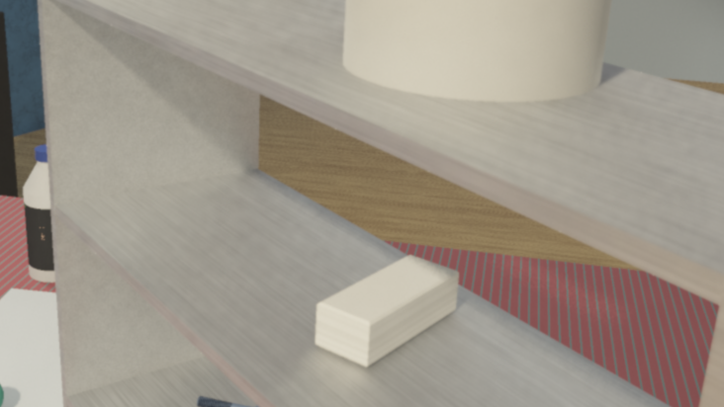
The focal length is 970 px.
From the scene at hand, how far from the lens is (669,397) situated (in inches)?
40.23

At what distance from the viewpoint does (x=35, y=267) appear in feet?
3.885

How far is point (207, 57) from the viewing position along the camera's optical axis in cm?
42.3

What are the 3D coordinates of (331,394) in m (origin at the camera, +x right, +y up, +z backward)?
(-0.014, -0.086, -0.440)

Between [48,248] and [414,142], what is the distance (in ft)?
3.100

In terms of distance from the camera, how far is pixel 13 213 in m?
1.381

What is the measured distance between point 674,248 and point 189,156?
1.575 ft

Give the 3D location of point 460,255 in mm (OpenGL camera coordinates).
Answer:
(134, -71, -1331)

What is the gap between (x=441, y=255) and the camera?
1327 mm

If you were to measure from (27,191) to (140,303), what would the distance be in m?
0.525

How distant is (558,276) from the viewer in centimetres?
128.6

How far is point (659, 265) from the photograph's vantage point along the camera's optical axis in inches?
9.69

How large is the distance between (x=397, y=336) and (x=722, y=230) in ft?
0.787

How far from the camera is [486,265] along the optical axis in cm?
130.5

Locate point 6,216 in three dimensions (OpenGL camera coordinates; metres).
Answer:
(-0.504, -0.019, -1.370)

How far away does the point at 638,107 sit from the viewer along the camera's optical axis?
0.371 meters

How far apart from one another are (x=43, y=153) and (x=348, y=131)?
0.882 metres
